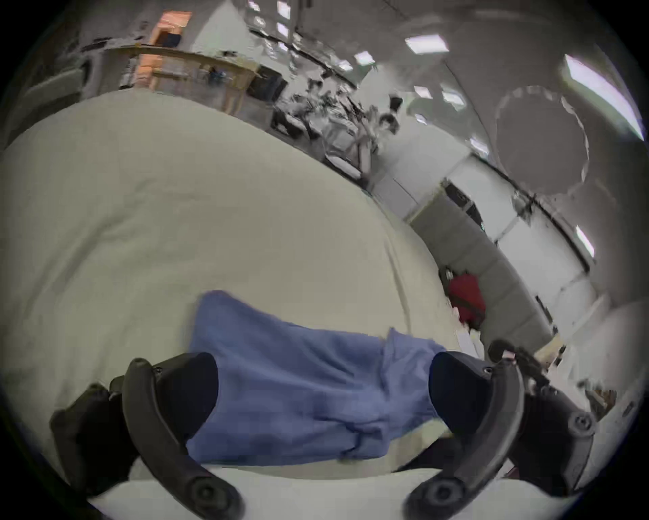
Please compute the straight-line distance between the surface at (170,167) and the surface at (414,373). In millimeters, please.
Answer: I'd say 578 mm.
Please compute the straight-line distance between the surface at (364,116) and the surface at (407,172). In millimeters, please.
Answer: I'd say 1303 mm.
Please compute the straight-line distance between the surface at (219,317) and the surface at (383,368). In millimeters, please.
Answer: I'd say 240 mm.
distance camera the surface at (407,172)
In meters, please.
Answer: 2.726 m from the camera.
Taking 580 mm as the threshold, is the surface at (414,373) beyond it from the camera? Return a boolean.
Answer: false
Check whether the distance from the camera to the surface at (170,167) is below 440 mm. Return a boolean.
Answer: true
